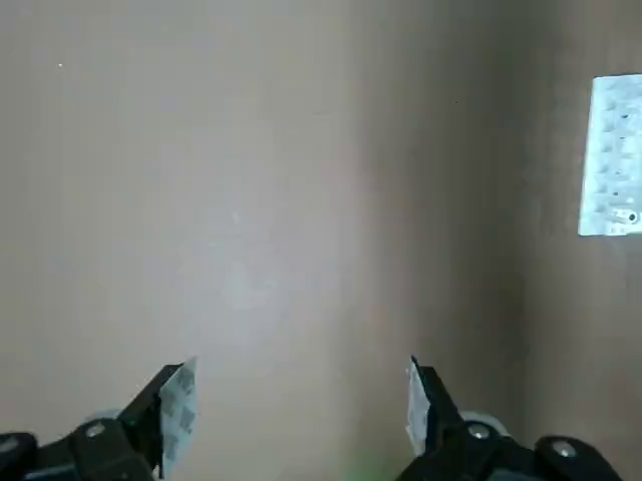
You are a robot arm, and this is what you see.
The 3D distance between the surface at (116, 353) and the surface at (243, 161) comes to 363mm.
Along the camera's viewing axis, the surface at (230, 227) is 570mm out.
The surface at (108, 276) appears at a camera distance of 584mm.
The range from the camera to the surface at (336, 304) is 596mm.
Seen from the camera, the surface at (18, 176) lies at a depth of 552mm.
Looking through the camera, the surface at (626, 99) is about 534mm away.
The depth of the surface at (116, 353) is 610mm.
